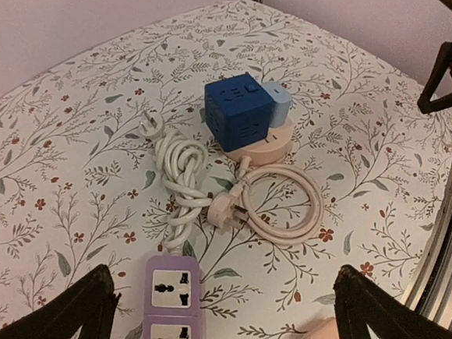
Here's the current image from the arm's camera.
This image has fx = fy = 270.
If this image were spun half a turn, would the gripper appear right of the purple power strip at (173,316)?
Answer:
no
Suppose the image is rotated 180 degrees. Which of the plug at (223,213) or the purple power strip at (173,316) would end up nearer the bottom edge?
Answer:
the plug
